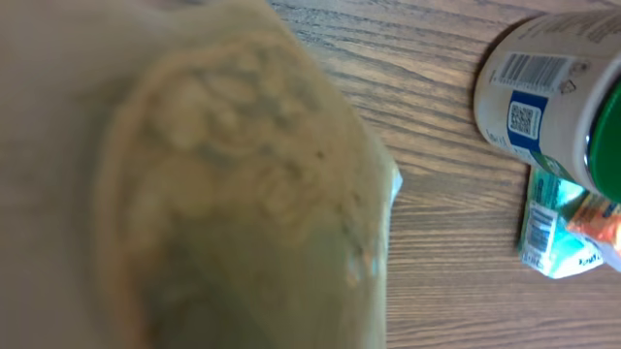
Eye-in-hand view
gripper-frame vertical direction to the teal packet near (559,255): down
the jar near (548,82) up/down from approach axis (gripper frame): 5.4 cm up
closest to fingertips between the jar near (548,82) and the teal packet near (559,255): the jar
